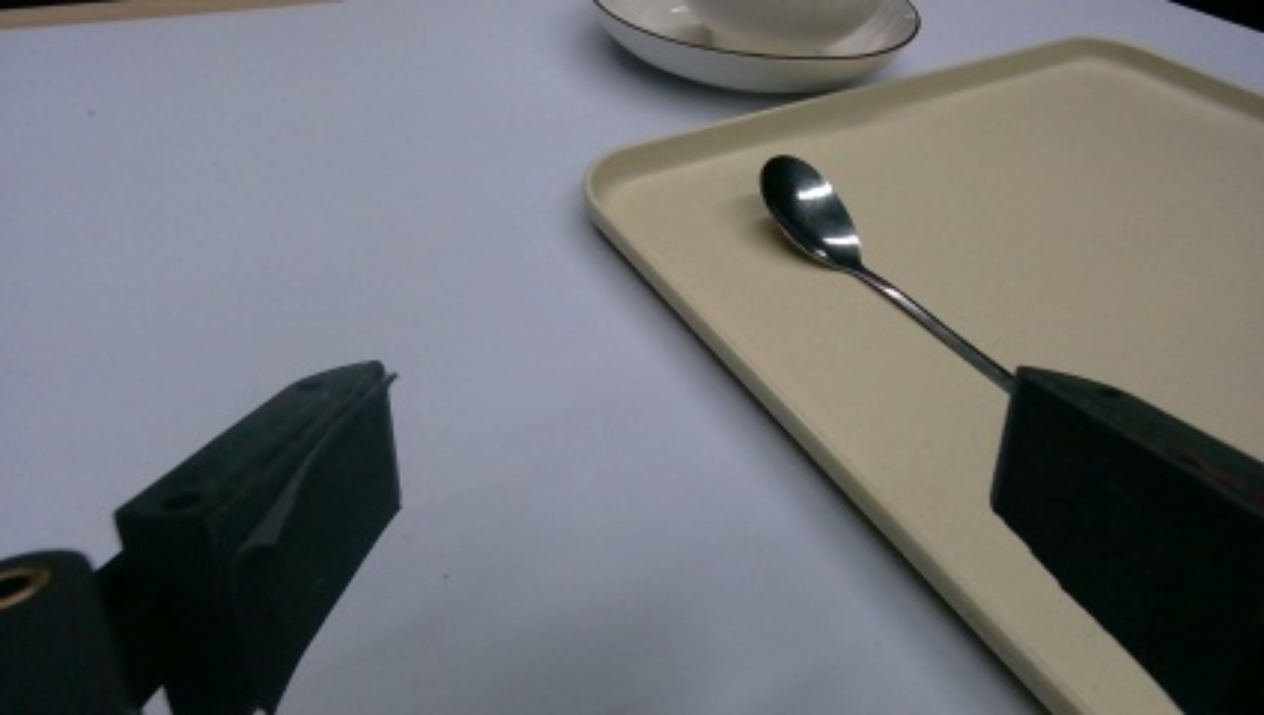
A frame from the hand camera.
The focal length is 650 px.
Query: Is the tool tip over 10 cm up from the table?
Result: no
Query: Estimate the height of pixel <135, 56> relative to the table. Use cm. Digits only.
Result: 0.0
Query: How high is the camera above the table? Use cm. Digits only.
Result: 14.9
